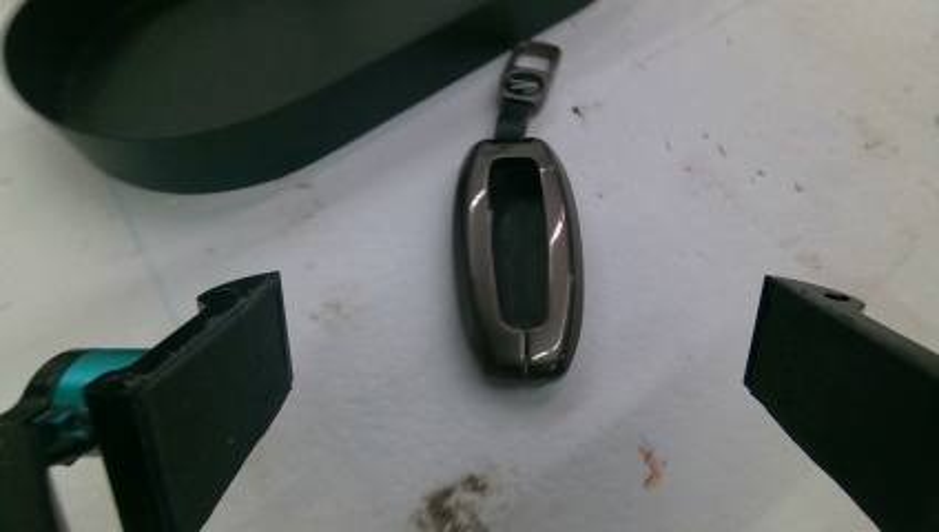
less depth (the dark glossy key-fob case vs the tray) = dark glossy key-fob case
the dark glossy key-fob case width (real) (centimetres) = 4
